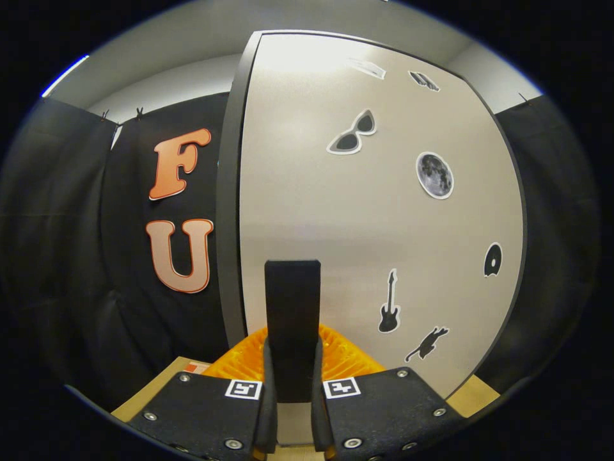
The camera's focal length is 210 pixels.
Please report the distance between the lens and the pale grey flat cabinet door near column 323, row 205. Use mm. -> 158
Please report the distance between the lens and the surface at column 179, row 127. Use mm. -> 645
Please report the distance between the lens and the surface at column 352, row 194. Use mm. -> 159
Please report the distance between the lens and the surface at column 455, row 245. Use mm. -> 160
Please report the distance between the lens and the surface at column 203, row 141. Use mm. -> 637
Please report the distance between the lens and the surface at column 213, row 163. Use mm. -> 624
